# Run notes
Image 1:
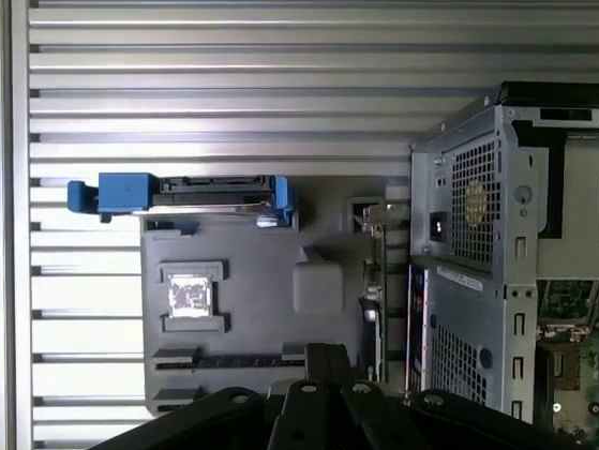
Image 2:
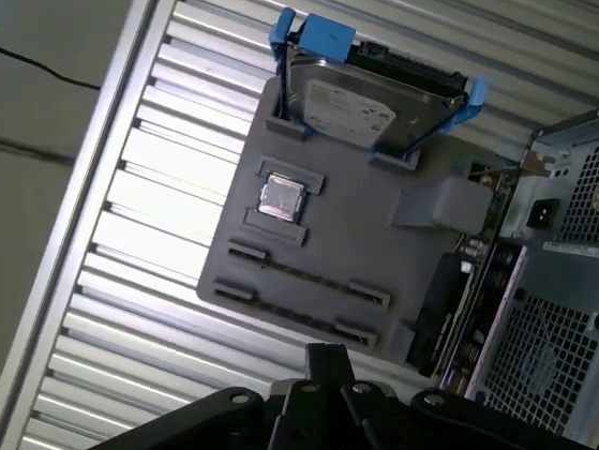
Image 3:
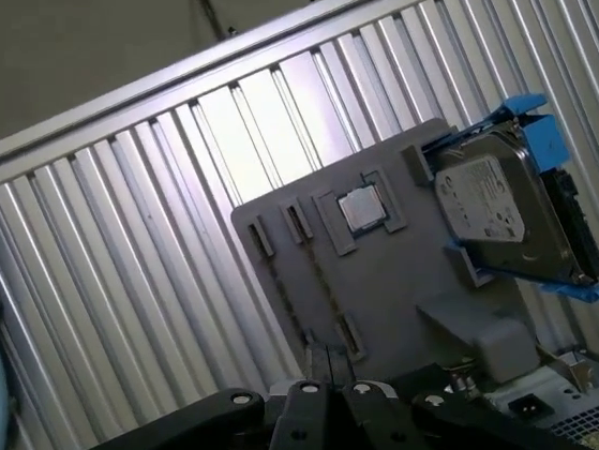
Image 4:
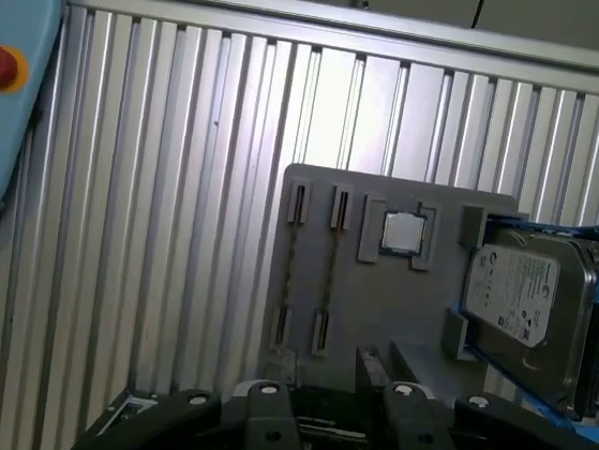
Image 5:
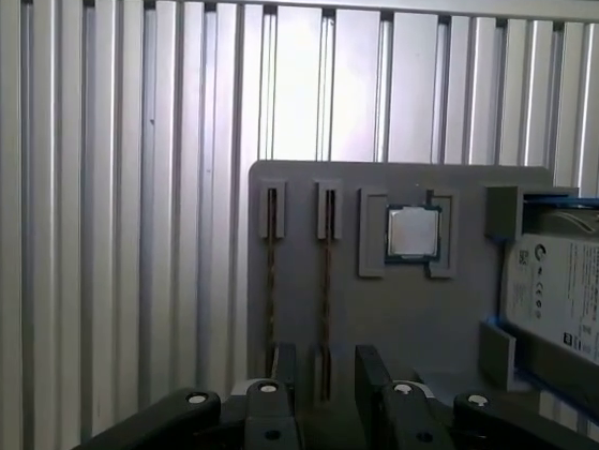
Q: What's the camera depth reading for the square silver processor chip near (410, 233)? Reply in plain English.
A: It's roughly 27.2 cm from the lens.
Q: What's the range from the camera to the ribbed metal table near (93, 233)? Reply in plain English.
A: About 28.3 cm from the camera.
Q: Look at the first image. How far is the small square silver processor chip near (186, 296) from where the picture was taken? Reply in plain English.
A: It's roughly 35.7 cm from the lens.
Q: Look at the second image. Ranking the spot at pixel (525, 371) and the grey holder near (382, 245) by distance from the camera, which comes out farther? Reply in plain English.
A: It's the grey holder near (382, 245).
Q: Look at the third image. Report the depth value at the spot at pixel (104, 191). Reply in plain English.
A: Depth: 37.2 cm.
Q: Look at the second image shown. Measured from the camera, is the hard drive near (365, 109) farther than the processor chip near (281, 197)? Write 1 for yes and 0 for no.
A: 0
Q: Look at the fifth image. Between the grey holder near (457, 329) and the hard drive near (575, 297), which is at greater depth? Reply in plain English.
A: That's the grey holder.
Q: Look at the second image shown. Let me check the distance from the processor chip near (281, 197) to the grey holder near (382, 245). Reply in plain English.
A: That's roughly 9.7 cm.
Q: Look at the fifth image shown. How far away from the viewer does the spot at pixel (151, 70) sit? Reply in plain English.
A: Estimated at 27.9 cm.
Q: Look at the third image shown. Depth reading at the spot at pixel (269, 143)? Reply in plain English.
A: Somewhere near 37.4 cm.
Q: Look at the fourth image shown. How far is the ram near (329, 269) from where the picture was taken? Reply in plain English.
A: Looks like 37.0 cm.
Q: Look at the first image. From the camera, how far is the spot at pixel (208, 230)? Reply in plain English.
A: About 36.8 cm from the camera.
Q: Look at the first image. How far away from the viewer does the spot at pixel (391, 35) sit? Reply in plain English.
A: Around 37.7 cm.
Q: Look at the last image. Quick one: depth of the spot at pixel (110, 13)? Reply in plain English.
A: The camera is 27.4 cm from the spot at pixel (110, 13).
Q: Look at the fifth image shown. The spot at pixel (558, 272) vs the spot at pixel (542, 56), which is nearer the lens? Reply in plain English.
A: I'd say the spot at pixel (558, 272).
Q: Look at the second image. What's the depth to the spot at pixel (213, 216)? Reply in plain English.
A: The camera is 37.4 cm from the spot at pixel (213, 216).
